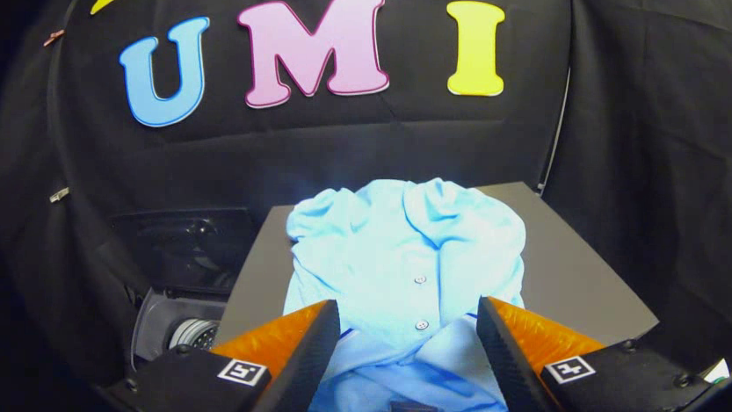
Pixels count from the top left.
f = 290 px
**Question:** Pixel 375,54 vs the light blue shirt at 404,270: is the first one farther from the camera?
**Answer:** yep

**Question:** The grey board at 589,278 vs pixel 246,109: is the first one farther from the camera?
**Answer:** nope

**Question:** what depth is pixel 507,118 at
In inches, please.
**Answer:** 27.5 in from the camera.

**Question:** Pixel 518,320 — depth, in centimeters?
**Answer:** Looks like 11.2 cm.

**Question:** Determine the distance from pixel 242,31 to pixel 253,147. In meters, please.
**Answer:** Looks like 0.349 m.

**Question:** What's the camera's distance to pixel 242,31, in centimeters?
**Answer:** Maybe 53.1 cm.

